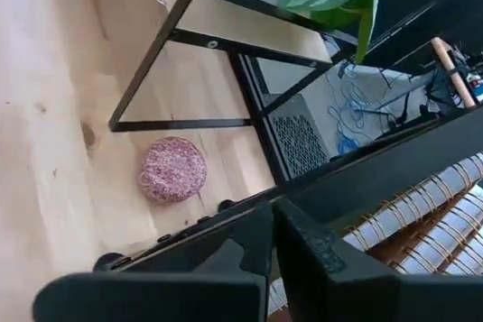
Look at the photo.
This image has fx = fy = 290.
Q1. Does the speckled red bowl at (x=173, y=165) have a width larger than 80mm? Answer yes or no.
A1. no

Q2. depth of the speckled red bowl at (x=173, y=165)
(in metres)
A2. Roughly 0.273m from the viewpoint.

